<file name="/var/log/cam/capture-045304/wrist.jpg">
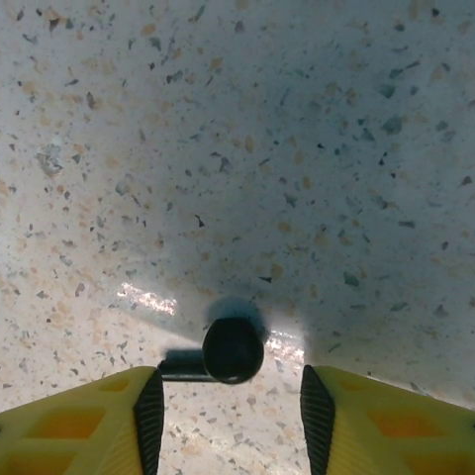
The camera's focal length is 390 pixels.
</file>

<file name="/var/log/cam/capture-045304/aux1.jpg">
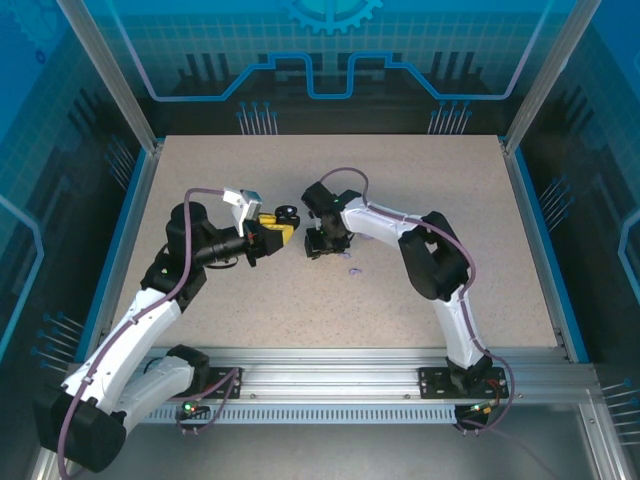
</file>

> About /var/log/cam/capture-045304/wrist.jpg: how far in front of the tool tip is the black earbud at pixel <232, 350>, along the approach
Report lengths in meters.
0.006m.
